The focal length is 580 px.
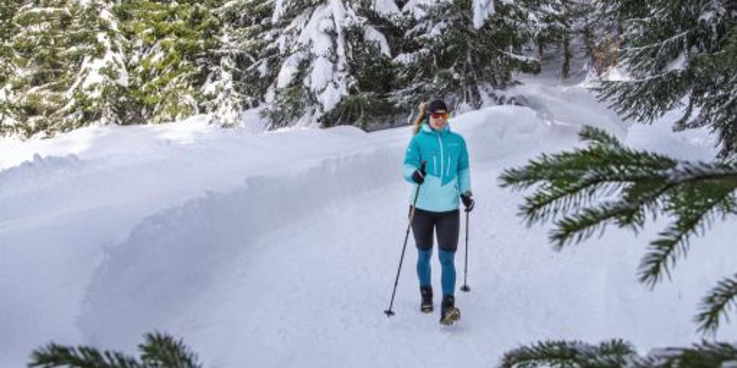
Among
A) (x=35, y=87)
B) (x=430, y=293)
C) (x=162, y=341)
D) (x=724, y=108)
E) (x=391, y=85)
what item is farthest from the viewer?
(x=35, y=87)

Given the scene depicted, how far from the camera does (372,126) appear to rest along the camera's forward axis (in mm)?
22198

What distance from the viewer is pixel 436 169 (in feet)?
19.4

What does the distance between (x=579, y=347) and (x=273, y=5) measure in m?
22.4

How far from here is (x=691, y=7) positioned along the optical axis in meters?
7.83

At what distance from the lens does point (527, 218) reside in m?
1.33

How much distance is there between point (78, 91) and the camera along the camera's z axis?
81.0ft

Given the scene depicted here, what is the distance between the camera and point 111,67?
24.6 metres

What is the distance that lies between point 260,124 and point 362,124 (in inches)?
229

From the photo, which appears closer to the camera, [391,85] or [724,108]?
[724,108]

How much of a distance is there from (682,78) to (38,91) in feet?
90.1

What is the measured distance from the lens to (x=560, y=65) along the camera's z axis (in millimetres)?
39938

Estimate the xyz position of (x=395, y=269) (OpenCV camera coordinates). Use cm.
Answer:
(39, 116, 800)

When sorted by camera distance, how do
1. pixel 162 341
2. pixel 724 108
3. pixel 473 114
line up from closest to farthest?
pixel 162 341 < pixel 724 108 < pixel 473 114

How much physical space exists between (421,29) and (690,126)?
1095 cm

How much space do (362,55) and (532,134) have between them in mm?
6251

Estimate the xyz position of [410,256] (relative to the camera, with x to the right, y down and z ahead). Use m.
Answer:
(0.63, 1.07, 8.64)

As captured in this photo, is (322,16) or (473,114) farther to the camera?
(322,16)

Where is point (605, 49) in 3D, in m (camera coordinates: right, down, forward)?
(13.39, -7.59, 31.82)

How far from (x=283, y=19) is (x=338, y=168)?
461 inches

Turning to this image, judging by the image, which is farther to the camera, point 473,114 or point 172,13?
point 172,13

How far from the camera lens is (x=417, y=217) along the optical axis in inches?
240

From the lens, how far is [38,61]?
28.5 meters
